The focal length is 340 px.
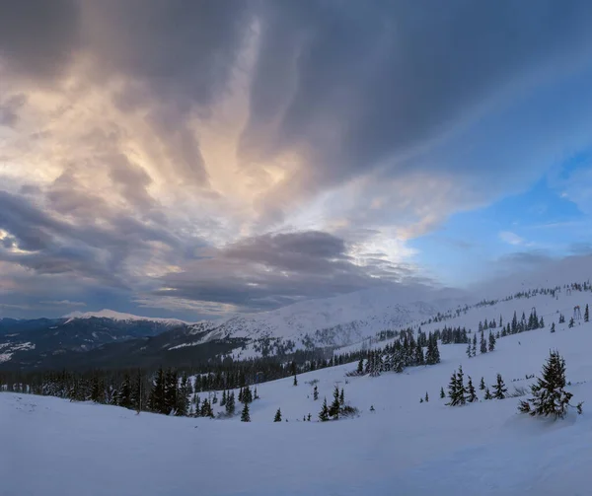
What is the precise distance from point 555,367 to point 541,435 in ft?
20.2

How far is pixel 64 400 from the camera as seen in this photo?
92.4ft

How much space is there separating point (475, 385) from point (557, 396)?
7254cm

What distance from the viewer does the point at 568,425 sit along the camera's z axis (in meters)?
16.1

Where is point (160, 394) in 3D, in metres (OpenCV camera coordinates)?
(-20.54, 22.26, 52.19)

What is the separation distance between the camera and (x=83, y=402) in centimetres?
2933

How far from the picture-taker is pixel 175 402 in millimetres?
51750

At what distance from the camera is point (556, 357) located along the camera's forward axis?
20844 mm

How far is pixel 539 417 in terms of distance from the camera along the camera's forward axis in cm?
1803

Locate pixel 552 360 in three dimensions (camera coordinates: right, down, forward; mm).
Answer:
(15611, 6858, 21016)

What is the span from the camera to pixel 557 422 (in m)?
16.9

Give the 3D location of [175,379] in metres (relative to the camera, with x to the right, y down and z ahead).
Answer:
(-19.07, 20.70, 54.38)

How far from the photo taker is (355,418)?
31.0 meters

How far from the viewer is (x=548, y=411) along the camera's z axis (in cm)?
1777
